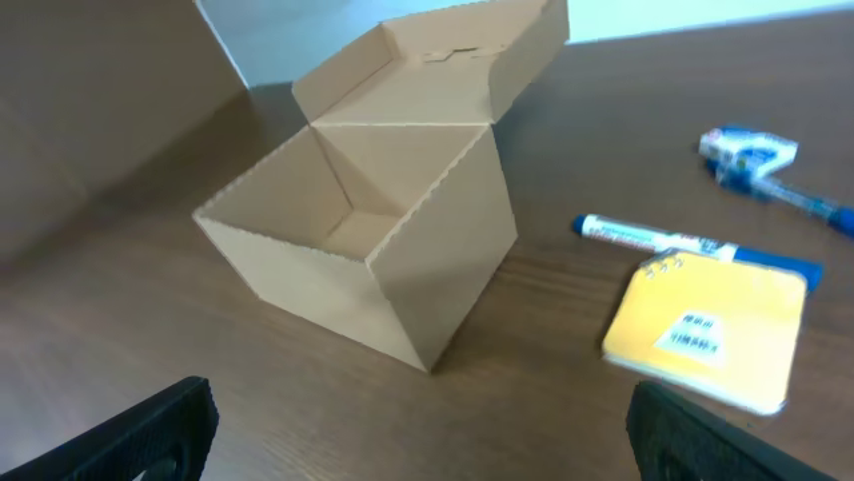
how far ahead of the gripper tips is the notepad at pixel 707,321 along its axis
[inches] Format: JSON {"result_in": 4.6}
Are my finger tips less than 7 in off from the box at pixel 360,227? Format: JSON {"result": false}
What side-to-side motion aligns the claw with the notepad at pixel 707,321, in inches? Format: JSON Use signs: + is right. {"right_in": 5.9}
